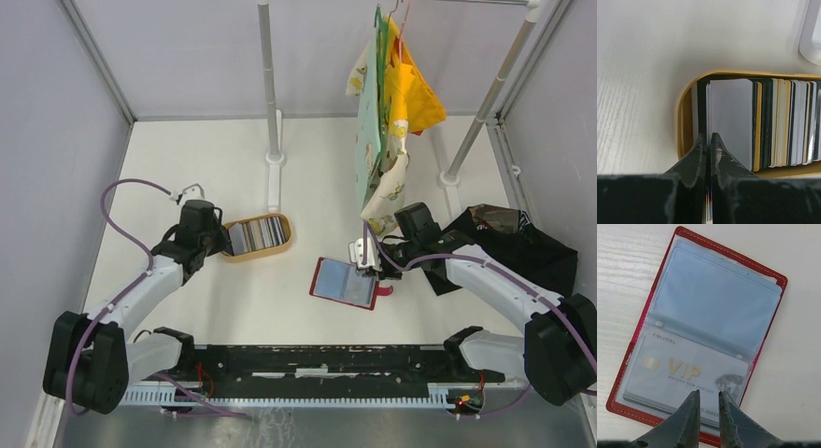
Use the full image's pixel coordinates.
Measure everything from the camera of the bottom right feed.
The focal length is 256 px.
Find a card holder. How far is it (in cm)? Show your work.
Pixel: (716, 301)
Endpoints: (640, 317), (756, 362)
Size in the image = √((756 - 640)² + (362 - 317)²) = 124 px
True size ≈ 10.2 cm
Depth = focal length · true size / size in the image = 256 · 10.2 / 124 = 21.1 cm
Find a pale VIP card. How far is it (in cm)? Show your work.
Pixel: (681, 369)
Endpoints: (629, 362), (739, 400)
Size in the image = √((739 - 629)² + (400 - 362)²) = 116 px
True size ≈ 9.3 cm
Depth = focal length · true size / size in the image = 256 · 9.3 / 116 = 20.5 cm
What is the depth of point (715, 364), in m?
0.207
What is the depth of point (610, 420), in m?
0.204
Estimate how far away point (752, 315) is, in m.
0.211
